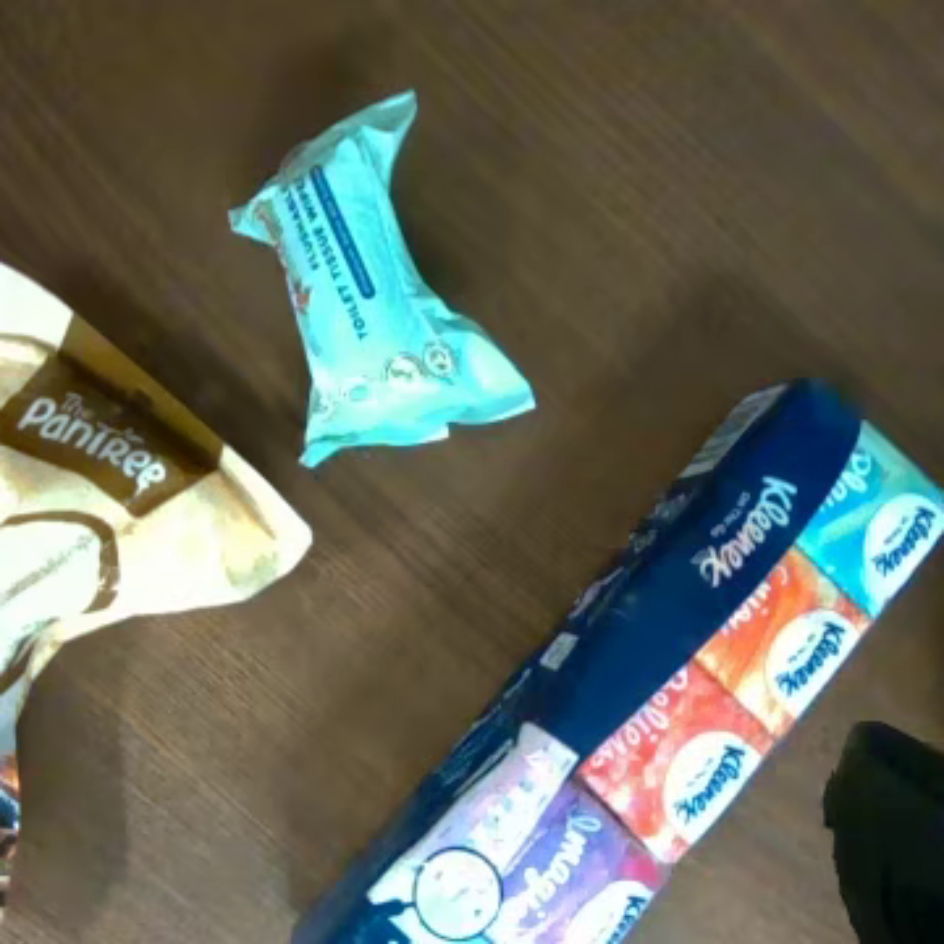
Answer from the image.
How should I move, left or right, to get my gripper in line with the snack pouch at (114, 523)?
Left.
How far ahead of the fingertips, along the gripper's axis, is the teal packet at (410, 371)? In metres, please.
0.199 m.
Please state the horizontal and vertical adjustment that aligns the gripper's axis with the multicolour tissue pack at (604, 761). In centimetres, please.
Right 5.8 cm and down 12.7 cm.
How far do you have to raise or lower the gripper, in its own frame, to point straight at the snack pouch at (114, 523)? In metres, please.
Down 0.061 m.
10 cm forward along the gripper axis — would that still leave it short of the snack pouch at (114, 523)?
Yep.
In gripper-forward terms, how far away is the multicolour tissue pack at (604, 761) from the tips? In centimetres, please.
13.0 cm.
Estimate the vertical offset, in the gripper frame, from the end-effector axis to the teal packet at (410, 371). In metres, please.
Down 0.022 m.
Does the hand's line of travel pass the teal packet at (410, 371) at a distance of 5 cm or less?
Yep.
